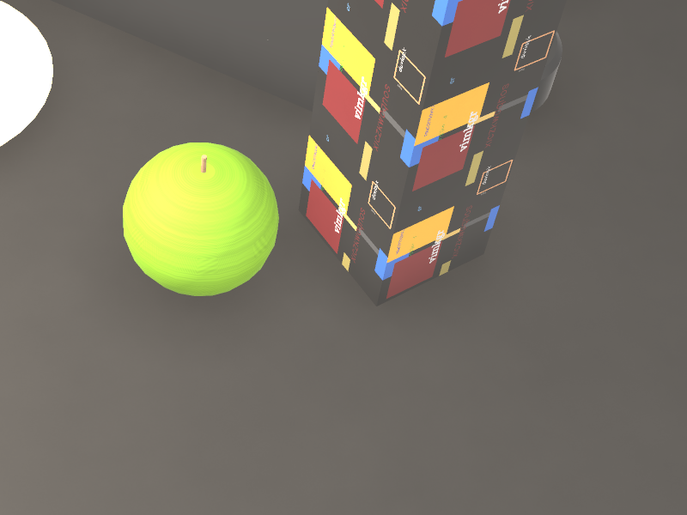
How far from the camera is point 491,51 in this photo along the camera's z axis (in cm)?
55.4

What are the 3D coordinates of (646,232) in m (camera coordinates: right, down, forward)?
(0.170, -0.014, 0.723)

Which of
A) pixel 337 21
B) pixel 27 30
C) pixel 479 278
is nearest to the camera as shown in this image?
pixel 337 21

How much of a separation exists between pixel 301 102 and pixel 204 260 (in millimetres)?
170

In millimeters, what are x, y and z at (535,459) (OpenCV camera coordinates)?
(93, 98, 622)

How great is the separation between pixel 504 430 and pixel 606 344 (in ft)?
0.265

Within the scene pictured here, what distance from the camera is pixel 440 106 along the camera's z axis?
56.2 cm

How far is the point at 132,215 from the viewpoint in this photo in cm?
62.1

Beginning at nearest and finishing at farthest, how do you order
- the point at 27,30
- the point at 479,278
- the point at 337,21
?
the point at 337,21
the point at 479,278
the point at 27,30

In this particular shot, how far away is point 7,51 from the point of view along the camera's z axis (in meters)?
0.738

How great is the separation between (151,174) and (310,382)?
0.127 metres

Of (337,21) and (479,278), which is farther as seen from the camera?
(479,278)

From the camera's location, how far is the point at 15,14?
751 mm

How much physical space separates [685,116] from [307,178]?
256mm

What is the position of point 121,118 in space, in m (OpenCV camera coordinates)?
(-0.125, -0.078, 0.729)

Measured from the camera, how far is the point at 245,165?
0.630 meters

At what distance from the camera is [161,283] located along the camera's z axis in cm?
63.2

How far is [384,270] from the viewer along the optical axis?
0.644 metres

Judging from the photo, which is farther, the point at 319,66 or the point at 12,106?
the point at 12,106

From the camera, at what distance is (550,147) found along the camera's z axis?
0.756 m

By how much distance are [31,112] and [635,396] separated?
0.355 meters

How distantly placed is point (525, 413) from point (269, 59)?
0.251m

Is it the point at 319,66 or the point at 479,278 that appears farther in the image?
the point at 479,278
